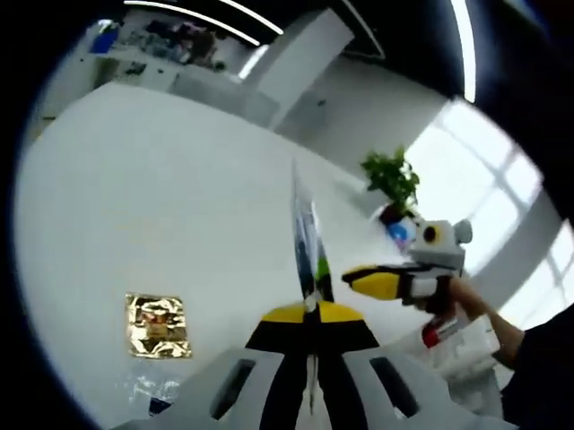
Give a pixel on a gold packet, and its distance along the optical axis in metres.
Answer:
(160, 326), 0.114 metres

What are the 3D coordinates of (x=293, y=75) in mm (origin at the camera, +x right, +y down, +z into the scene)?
(-159, -1961, 2031)

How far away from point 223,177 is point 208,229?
15.3cm

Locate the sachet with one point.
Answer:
(307, 241)

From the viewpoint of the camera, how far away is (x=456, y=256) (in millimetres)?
182

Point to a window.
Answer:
(498, 179)

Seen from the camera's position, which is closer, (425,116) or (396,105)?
(425,116)

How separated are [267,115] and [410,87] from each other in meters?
2.133

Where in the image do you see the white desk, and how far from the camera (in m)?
(161,197), 0.215 m

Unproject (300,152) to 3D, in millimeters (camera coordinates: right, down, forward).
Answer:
(-28, -355, 957)

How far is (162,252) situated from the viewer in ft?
0.555

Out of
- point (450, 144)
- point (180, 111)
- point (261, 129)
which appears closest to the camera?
point (180, 111)

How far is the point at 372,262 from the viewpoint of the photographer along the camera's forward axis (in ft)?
1.651

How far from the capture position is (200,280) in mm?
180

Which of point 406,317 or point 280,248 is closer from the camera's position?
point 280,248

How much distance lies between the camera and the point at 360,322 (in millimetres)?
77

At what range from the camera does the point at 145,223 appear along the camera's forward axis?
0.566 feet

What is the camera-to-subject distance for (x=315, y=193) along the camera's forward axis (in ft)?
2.018

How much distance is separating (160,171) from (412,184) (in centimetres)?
102.9

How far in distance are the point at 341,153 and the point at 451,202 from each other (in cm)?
165.7

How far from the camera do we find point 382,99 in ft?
7.220
